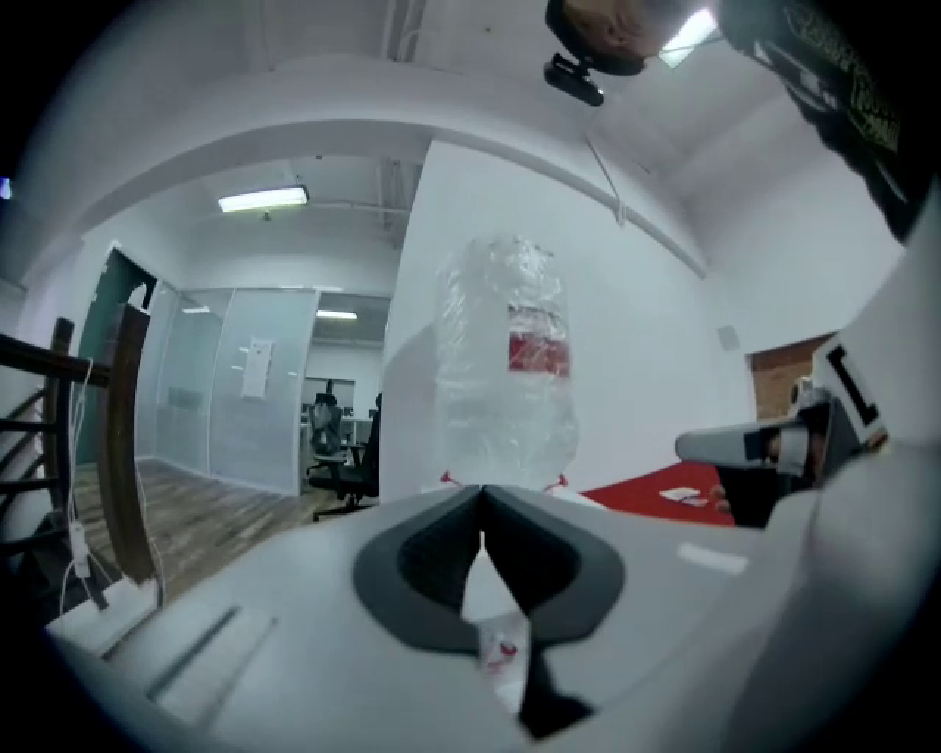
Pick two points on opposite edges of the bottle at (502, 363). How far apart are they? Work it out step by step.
Physical size ≈ 21.0 cm
Endpoints: (437, 363), (569, 363)
Apparent size = 569 - 437 = 132 px
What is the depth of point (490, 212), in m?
0.680
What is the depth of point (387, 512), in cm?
7.4
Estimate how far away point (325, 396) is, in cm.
270.9
